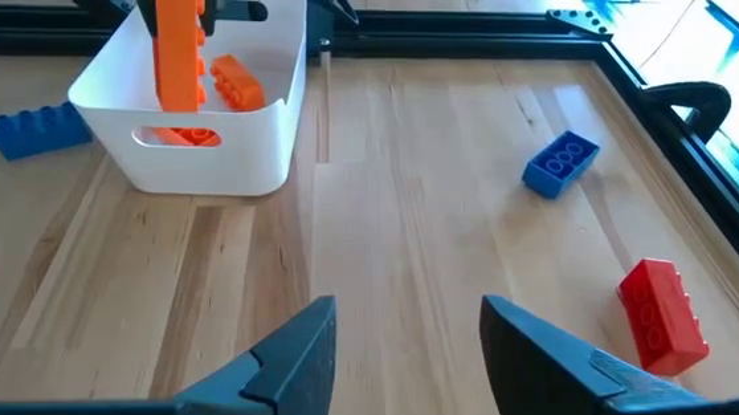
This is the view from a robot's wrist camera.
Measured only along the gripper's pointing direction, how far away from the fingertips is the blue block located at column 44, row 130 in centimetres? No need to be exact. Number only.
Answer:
26
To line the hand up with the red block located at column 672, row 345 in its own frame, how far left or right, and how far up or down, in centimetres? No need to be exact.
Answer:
right: 16, then down: 8
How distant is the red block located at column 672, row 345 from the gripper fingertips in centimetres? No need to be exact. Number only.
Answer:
21
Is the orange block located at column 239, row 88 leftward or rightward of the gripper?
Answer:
left
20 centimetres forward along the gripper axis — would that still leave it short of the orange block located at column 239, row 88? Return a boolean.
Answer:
True
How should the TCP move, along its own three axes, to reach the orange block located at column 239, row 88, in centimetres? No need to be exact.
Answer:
left: 13, then up: 5, then forward: 30
